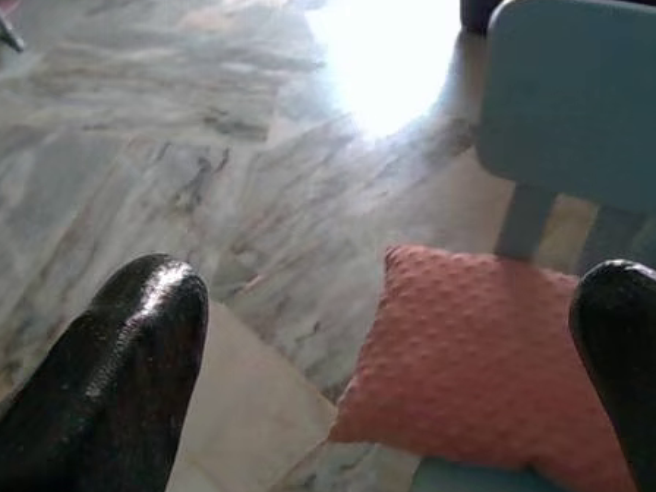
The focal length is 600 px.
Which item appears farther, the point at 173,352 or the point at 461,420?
the point at 461,420

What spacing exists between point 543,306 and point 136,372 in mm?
595

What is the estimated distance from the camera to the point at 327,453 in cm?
90.6

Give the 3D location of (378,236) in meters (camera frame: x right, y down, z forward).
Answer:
(0.108, -0.021, 1.251)

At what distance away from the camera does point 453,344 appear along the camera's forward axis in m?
0.592

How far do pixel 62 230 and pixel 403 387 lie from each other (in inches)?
34.93

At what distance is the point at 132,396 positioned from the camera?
0.074 meters

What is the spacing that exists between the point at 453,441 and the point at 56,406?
0.536 meters

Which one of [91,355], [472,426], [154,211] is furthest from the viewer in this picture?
[154,211]

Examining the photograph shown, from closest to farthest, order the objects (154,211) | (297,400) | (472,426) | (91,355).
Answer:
(91,355) → (472,426) → (297,400) → (154,211)

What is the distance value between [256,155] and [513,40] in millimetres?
931

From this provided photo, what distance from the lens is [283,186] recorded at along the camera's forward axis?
4.432ft

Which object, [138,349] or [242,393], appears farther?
[242,393]

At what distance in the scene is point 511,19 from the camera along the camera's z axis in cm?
55.7

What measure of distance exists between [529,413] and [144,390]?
52.7 centimetres

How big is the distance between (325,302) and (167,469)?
102.4 cm

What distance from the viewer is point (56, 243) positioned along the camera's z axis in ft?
3.882

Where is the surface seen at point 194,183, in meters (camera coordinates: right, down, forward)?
(-0.295, -0.139, 1.341)

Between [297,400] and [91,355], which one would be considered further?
[297,400]

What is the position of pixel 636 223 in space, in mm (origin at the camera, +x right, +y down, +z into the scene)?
(330, -25, 622)

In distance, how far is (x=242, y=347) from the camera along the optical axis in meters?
1.030

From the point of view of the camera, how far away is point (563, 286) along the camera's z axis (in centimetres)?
63.6

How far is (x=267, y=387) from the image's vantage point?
979 mm
